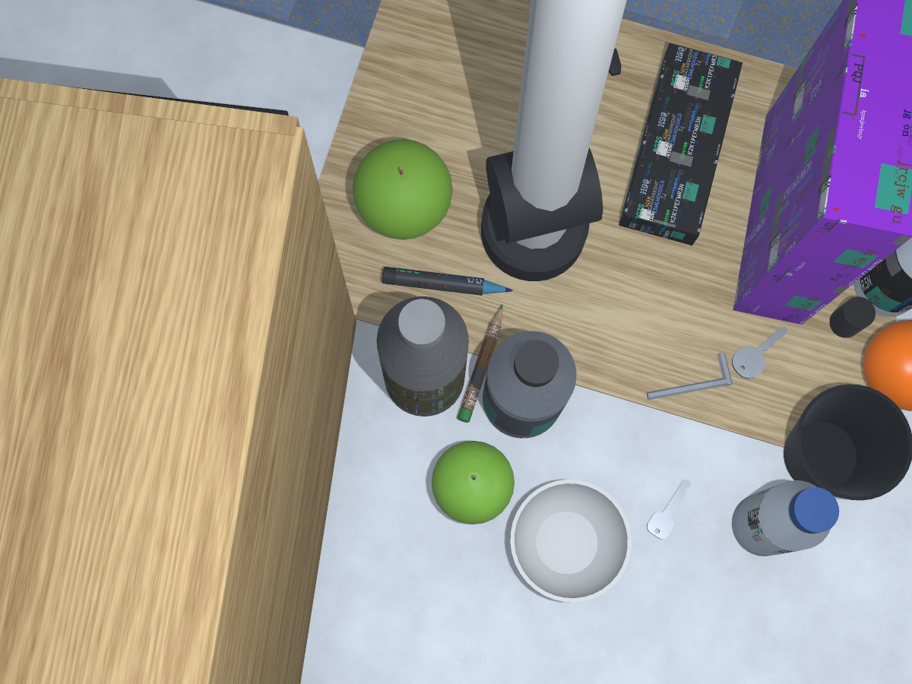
Of the two, the box located at x=681, y=144 and the bottle located at x=423, y=355, which one is farther back?
Answer:
The box is deeper.
Has the bowl located at x=571, y=540 got more than 500 millimeters of space between it and the camera? (yes/no)
Answer:
Yes.
Camera-to-point x=536, y=257 range, in millimetres?
Answer:
Point x=536, y=257 sits about 959 millimeters away.
Which is closer to where the photo was taken from, point x=235, y=282 or point x=365, y=313?
Answer:
Point x=235, y=282 is closest.
From where this photo was taken, how far away is point x=429, y=406, in millimetres?
Answer:
That's 923 millimeters.
